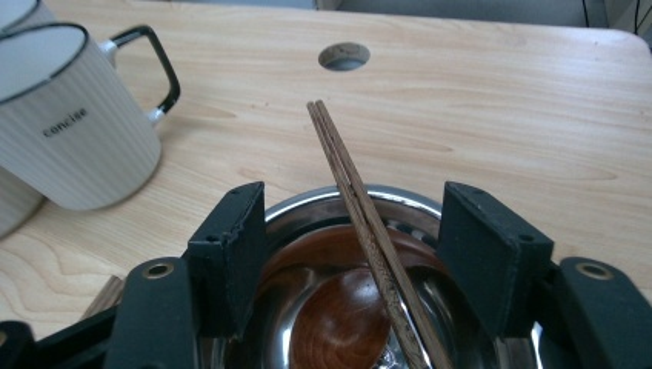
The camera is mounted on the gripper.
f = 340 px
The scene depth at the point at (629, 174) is 20.6 centimeters.
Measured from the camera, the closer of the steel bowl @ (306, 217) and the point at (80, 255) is the steel bowl @ (306, 217).
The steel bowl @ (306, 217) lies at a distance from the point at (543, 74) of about 24.1 centimeters.
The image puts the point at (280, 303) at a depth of 16.2 centimeters.
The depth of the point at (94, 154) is 20.5 centimeters.
